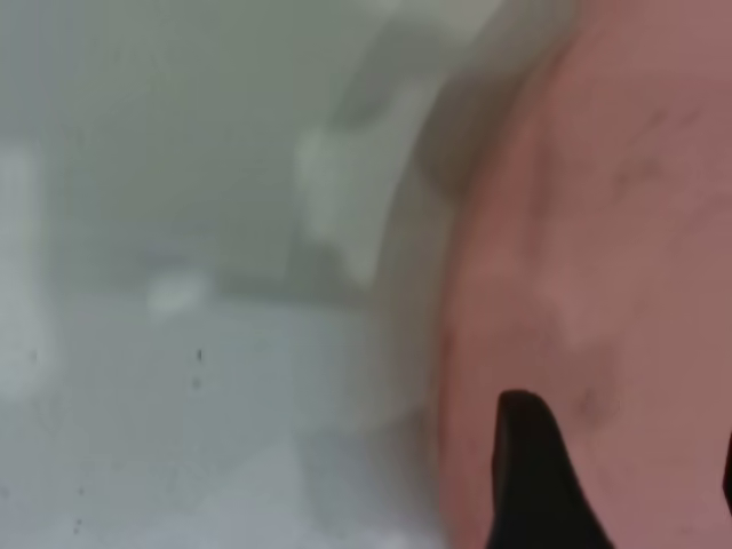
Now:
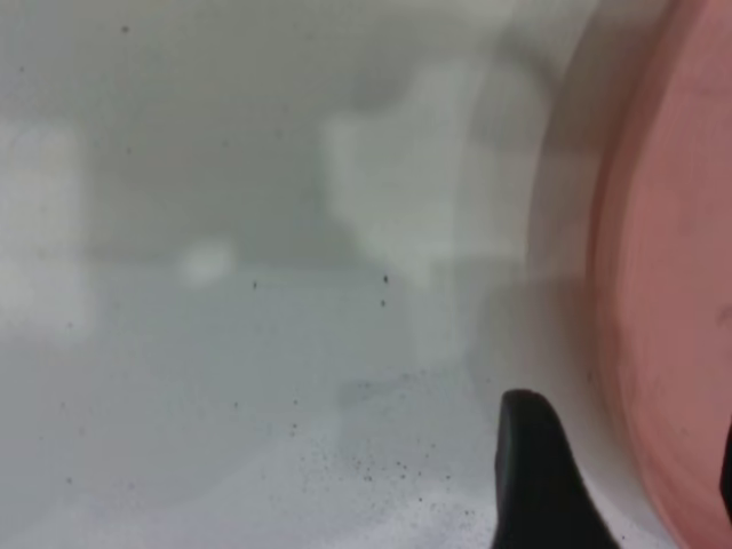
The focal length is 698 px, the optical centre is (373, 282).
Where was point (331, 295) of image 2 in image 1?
[128, 364]
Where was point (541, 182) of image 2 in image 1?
[381, 251]
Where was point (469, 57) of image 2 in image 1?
[301, 112]
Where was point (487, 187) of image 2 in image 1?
[320, 252]
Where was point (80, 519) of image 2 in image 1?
out of view
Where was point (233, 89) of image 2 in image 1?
[13, 126]
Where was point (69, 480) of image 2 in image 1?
out of view
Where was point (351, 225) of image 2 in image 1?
[156, 286]
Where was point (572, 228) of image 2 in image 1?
[415, 301]
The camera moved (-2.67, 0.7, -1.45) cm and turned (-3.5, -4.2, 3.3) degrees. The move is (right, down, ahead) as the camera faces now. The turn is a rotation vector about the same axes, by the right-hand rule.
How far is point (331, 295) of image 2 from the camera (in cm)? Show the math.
Same point in image 1: (128, 364)
Lens distortion: small
With the camera's turn undone = (128, 364) rotated by (3.5, 4.2, -3.3) degrees = (189, 332)
Parallax in x = 189 − 331 = -142 px
Pixels from centre = 189 − 373 = -184 px
Depth = (focal length × move right − pixels from centre × move ahead) / parallax = (698 × (-2.67) − (-184) × (-1.45)) / (-142) = (-1863.66 − 266.8) / (-142) = -2130.46 / (-142) = 15.0 cm
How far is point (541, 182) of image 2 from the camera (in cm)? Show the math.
Same point in image 1: (381, 251)
Lens distortion: small
With the camera's turn undone = (381, 251) rotated by (3.5, 4.2, -3.3) degrees = (429, 206)
Parallax in x = 429 − 541 = -112 px
Pixels from centre = 429 − 373 = 56 px
Depth = (focal length × move right − pixels from centre × move ahead) / parallax = (698 × (-2.67) − 56 × (-1.45)) / (-112) = (-1863.66 − (-81.2)) / (-112) = -1782.46 / (-112) = 15.9 cm
